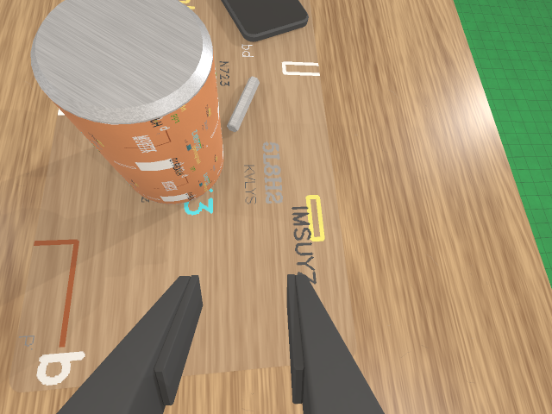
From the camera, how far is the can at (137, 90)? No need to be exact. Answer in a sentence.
The estimated depth of the can at (137, 90) from the camera is 117 millimeters.
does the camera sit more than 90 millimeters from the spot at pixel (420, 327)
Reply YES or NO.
YES
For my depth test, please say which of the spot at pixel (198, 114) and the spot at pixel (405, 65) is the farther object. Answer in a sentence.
Measured from the camera, the farther of the spot at pixel (198, 114) and the spot at pixel (405, 65) is the spot at pixel (405, 65).
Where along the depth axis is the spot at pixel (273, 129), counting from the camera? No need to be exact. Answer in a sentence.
The distance between the lens and the spot at pixel (273, 129) is 246 millimeters.
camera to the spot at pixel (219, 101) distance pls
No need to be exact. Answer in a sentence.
The spot at pixel (219, 101) lies at roughly 248 millimeters from the camera.
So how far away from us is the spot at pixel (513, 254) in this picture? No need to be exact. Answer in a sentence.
The spot at pixel (513, 254) has a depth from the camera of 238 millimeters.
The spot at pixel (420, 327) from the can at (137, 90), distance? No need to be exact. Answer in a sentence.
The can at (137, 90) lies at a distance from the spot at pixel (420, 327) of about 228 millimeters.
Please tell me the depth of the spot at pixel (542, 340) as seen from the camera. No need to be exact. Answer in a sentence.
The z-distance from the camera to the spot at pixel (542, 340) is 219 millimeters.
